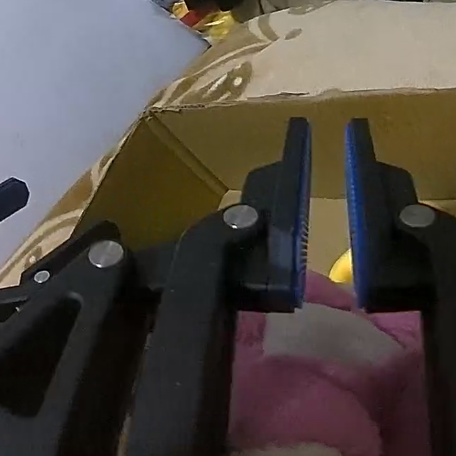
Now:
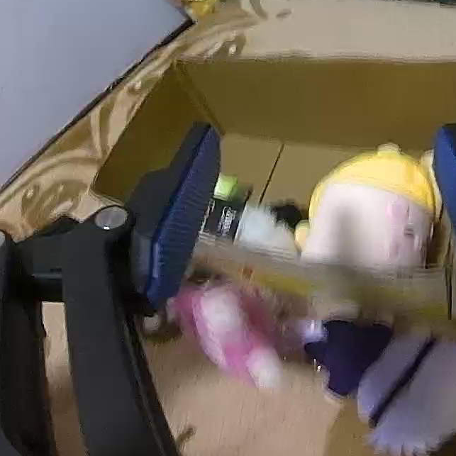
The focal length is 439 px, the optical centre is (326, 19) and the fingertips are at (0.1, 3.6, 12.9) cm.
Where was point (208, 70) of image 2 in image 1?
[191, 120]
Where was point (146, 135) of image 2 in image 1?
[121, 202]
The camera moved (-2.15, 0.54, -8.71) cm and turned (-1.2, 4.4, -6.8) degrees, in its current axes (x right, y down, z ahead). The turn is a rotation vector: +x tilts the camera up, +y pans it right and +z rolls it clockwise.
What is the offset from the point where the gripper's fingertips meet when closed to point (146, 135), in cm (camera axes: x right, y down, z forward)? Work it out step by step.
In image 1: (121, 202)
Lens distortion: too large to triangulate
Estimated depth ≈ 32.1 cm
Right of the camera ≈ -14.4 cm
Down from the camera ≈ 9.3 cm
Offset = (right, down, depth) - fingertips = (-14.4, 9.3, 32.1) - (0.1, 3.6, 12.9) = (-14.5, 5.7, 19.2) cm
Would closing now pinch that exact spot? no
